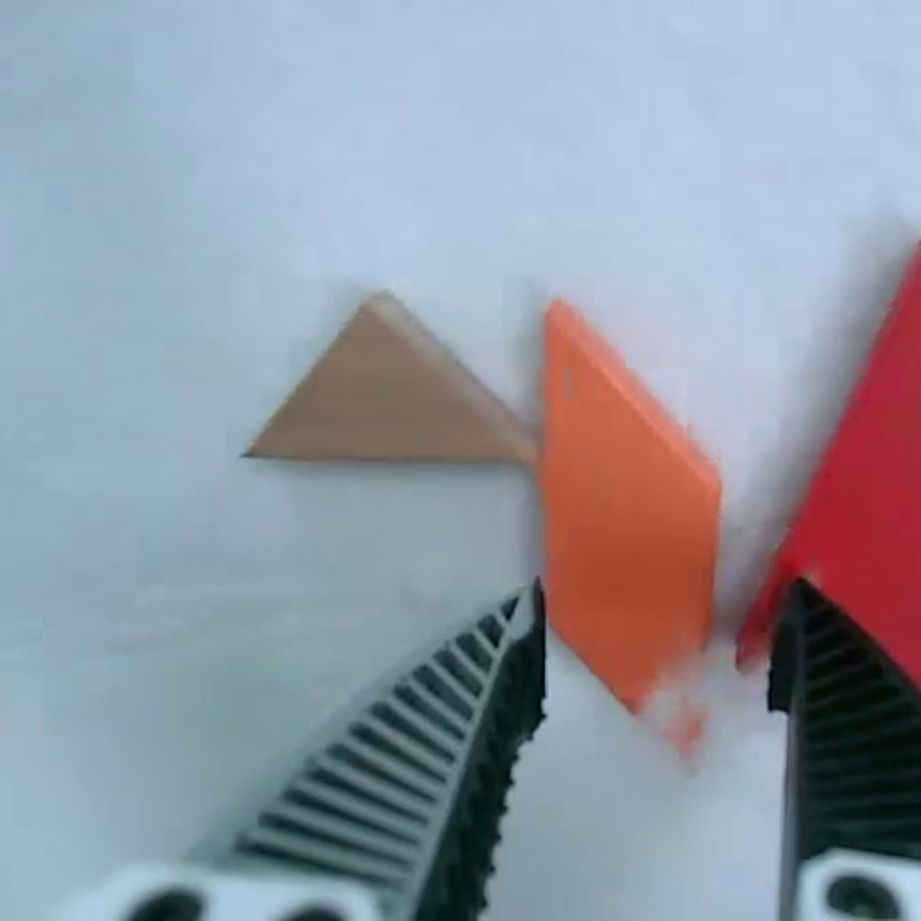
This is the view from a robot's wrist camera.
The true length of the orange parallelogram, not its pixel size, is 57 millimetres.
The 3D distance between the tan triangle at pixel (x=384, y=396) and the orange parallelogram at pixel (x=626, y=509) comes to 42 millimetres.
In camera coordinates, the tan triangle has a depth of 139 millimetres.
